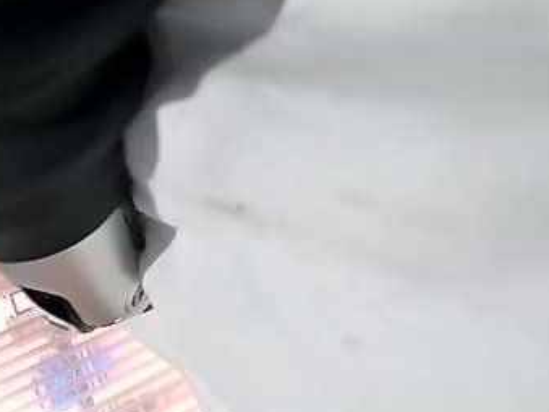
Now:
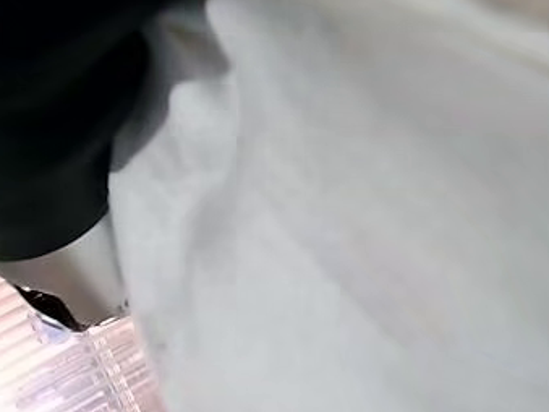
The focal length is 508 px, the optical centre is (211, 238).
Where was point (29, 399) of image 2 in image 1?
out of view
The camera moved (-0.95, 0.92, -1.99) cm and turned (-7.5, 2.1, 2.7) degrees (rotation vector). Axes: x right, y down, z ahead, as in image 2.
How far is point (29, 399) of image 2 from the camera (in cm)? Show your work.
In image 1: out of view, so can't triangulate
Depth ≈ 134.8 cm
